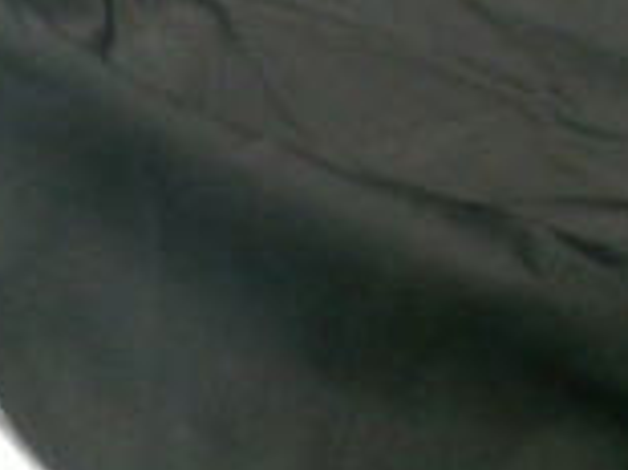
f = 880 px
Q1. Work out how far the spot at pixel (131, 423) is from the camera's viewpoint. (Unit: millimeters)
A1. Approximately 99 mm.

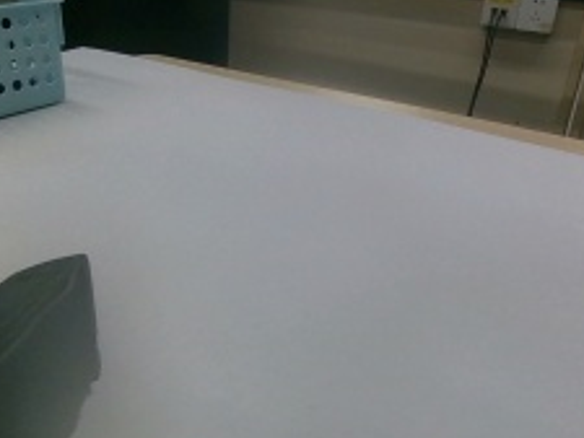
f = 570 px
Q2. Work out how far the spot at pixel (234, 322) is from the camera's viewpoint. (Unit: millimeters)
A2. Approximately 235 mm.

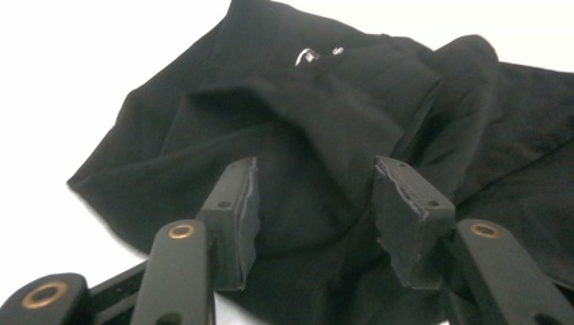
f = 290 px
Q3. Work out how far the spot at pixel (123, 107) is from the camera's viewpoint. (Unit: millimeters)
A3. Approximately 157 mm.

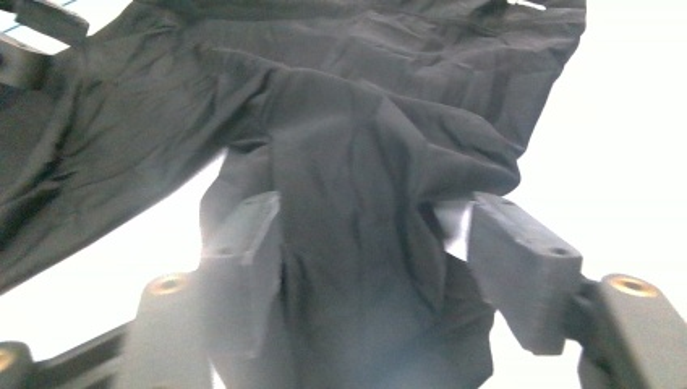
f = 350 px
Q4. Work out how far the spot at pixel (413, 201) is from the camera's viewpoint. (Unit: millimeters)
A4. Approximately 156 mm.

